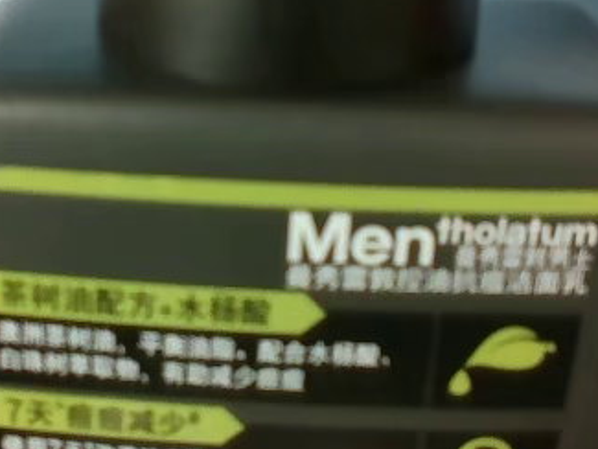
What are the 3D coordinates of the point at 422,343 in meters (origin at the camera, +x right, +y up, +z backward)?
(0.009, -0.009, -0.085)

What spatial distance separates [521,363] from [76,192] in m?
0.035

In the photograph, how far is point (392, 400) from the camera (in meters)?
0.087

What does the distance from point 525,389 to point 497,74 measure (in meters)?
0.024

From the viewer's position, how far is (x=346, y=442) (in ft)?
0.290

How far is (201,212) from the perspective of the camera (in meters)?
0.079

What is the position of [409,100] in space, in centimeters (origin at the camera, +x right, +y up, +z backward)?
(0.8, 0.9, -7.9)

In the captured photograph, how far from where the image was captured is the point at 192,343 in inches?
3.31

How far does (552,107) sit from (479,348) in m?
0.019

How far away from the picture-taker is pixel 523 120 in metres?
0.079

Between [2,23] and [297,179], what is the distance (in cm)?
3.1

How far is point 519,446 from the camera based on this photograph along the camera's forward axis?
89 millimetres

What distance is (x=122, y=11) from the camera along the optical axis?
83mm

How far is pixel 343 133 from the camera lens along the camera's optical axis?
0.077m

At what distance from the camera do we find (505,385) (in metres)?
0.087

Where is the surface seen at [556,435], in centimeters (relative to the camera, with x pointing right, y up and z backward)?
(2.0, -1.6, -8.9)

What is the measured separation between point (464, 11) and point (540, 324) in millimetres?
24
